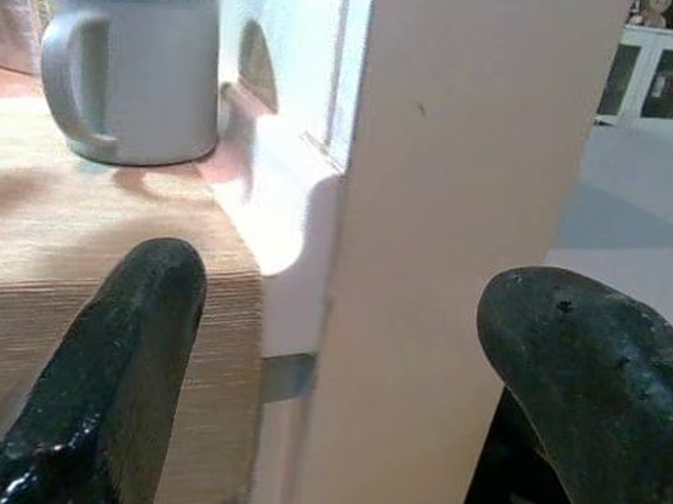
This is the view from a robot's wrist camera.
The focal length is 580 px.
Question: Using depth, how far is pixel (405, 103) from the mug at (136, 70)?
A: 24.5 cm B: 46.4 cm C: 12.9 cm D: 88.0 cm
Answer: C: 12.9 cm

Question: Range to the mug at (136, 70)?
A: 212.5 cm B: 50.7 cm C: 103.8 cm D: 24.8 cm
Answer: D: 24.8 cm

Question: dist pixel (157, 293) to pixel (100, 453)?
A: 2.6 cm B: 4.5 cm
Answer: A: 2.6 cm

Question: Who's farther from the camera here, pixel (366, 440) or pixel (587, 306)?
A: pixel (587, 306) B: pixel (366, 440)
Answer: B: pixel (366, 440)

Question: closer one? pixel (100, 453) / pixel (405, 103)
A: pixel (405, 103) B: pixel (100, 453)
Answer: B: pixel (100, 453)

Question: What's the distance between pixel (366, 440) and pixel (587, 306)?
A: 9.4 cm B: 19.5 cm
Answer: B: 19.5 cm

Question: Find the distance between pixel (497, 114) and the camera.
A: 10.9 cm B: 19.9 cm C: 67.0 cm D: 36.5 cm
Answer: B: 19.9 cm

